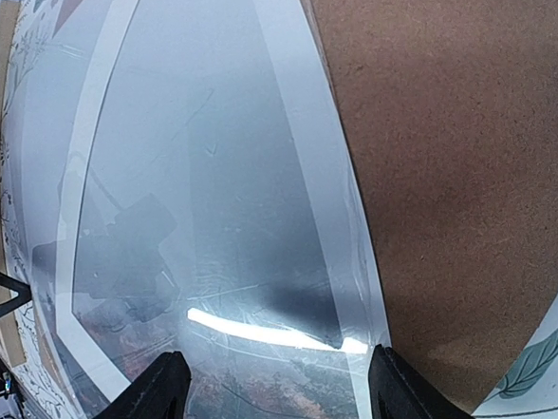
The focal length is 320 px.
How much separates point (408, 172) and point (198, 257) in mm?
84

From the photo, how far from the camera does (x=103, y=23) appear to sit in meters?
0.141

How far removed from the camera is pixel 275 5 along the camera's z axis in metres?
0.097

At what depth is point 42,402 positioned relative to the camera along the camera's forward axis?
1.042 feet

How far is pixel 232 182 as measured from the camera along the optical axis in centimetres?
11.3

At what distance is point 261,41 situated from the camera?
0.333ft

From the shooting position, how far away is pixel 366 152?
9.2 cm

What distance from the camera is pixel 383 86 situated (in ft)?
0.284

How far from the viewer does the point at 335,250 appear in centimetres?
9.9

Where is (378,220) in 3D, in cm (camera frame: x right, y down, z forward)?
(2.9, 0.3, 9.3)

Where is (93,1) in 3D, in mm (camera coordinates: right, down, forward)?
(-112, -126, 146)

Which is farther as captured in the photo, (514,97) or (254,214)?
(254,214)

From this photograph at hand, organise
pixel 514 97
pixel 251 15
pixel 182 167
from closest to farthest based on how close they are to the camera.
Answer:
pixel 514 97 → pixel 251 15 → pixel 182 167

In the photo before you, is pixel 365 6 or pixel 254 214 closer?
pixel 365 6

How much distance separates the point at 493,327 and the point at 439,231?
36 mm

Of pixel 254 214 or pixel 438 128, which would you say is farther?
pixel 254 214

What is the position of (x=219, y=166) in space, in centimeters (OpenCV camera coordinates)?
(-2.1, -1.5, 11.5)

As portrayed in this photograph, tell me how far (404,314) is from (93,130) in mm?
167

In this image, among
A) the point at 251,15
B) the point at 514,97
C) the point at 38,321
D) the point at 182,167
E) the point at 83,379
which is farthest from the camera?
the point at 38,321

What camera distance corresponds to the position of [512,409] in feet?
0.252

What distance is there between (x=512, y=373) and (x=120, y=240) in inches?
6.88

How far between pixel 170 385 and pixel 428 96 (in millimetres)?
112

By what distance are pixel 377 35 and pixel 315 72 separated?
0.075 feet
